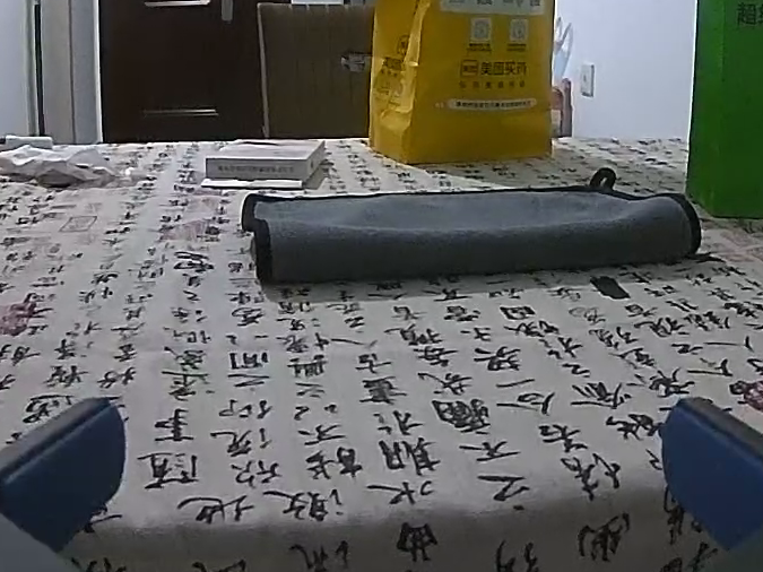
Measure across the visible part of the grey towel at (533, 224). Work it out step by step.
Physical size ≈ 29.0 cm
Endpoints: (251, 243), (698, 214)
Size in pixels = √((698 − 251)² + (243 − 214)²) = 448 px
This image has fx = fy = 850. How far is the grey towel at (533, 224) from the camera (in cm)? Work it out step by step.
Depth = focal length × physical size ÷ size in pixels = 850 × 29.0 ÷ 448 = 55.0 cm
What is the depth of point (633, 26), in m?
2.00
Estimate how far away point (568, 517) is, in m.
0.27
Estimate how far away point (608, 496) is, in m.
0.27
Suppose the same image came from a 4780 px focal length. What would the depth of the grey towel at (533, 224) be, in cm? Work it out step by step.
Depth = focal length × physical size ÷ size in pixels = 4780 × 29.0 ÷ 448 = 309.4 cm
